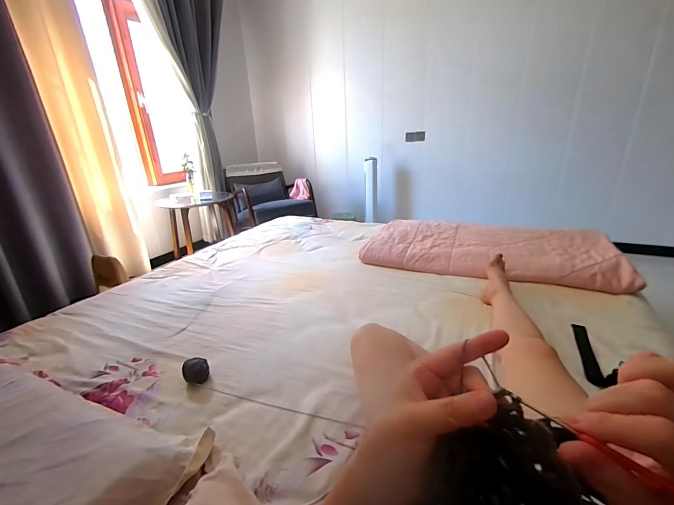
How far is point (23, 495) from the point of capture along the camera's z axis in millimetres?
443

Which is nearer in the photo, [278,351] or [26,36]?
[278,351]

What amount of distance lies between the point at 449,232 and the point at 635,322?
0.713 metres

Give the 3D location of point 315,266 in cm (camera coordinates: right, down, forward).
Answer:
(-8.7, 6.1, 131.0)

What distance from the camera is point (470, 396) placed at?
19.6 cm

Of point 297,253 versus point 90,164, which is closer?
point 297,253

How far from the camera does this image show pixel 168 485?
497 mm

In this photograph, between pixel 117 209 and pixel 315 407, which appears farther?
pixel 117 209

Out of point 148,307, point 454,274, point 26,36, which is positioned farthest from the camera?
point 26,36

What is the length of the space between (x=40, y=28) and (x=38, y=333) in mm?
1856

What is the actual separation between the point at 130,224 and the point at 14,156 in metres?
0.679

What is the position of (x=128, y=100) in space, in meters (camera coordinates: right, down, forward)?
(-1.502, -1.097, 2.348)

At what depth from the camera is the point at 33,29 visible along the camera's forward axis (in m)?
1.785

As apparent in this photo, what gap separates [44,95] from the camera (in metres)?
1.866

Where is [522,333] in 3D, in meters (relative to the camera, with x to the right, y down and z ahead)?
(0.419, 0.185, 0.708)

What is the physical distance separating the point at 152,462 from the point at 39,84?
2.267m

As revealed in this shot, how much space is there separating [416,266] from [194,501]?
0.985 m

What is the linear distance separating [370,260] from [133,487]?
0.991 metres

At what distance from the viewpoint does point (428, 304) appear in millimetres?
1010

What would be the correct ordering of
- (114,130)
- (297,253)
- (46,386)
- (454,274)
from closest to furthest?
(46,386)
(454,274)
(297,253)
(114,130)

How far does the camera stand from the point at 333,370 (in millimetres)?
767

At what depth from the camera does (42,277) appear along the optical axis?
197.1 centimetres

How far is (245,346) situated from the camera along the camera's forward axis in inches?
34.52
